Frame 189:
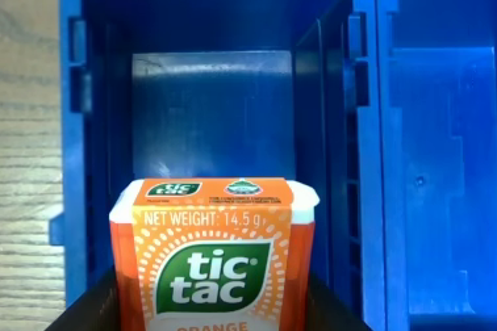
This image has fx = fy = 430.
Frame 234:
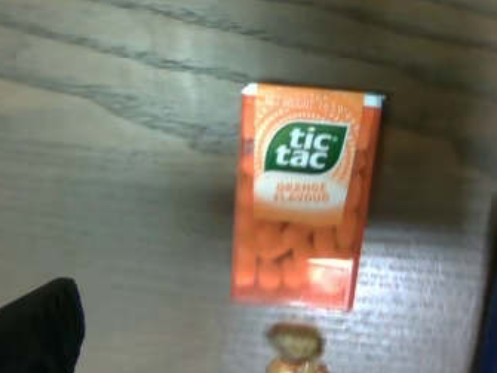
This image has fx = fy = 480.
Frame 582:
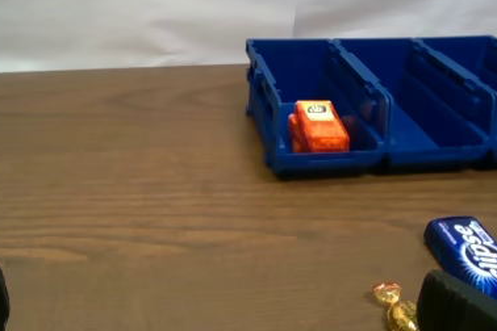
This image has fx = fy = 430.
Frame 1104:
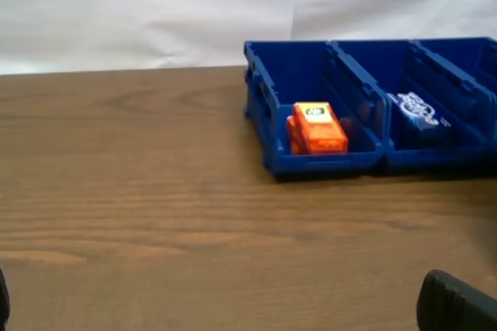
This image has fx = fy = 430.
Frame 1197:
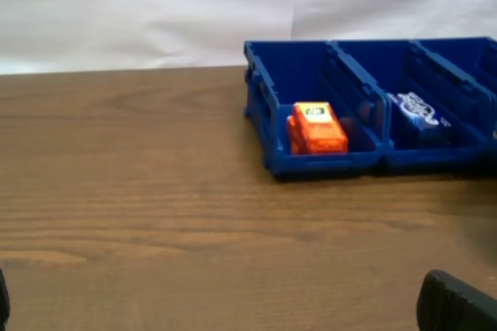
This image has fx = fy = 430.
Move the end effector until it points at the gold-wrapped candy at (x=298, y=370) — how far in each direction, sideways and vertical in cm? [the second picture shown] right 0.0, then down 5.8
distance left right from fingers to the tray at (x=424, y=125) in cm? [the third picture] right 21.8
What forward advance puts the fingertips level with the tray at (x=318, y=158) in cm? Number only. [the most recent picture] 26.3
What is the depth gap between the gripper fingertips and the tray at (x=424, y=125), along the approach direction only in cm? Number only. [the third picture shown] 36.7
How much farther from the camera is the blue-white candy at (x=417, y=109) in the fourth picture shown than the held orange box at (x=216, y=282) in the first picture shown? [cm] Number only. 34.0
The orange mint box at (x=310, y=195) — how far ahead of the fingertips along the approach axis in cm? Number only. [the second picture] 4.4
